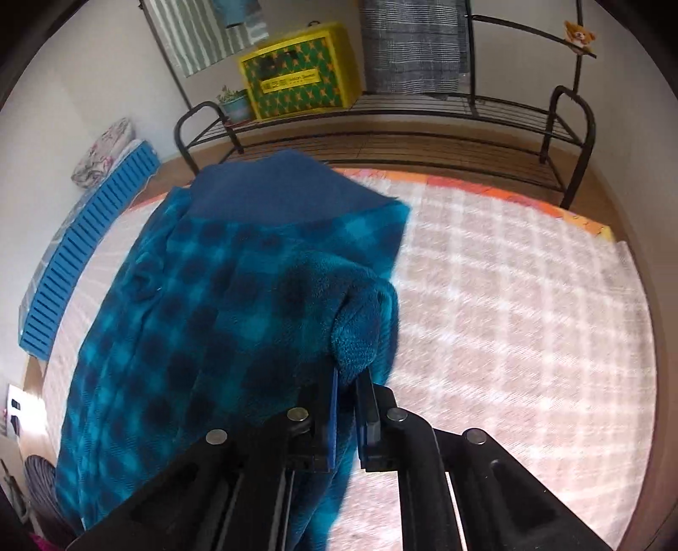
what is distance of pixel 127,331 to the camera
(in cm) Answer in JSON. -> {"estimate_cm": 22.1}
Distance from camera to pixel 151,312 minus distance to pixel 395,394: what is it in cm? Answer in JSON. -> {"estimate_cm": 6.1}
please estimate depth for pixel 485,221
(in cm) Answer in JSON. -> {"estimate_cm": 25.1}
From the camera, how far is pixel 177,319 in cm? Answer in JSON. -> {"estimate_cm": 23.6}
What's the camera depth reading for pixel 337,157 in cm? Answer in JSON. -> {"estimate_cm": 88.2}
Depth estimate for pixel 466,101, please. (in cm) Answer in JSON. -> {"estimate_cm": 59.6}
